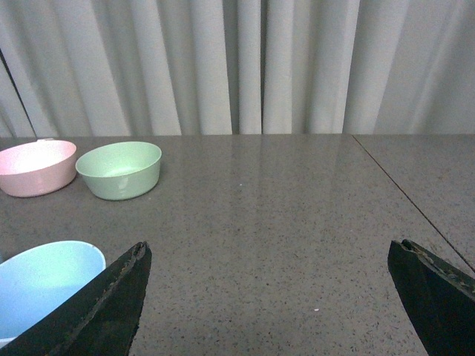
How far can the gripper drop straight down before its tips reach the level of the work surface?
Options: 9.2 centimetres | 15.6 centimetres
15.6 centimetres

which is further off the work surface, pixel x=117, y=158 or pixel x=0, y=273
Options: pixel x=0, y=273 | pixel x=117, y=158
pixel x=0, y=273

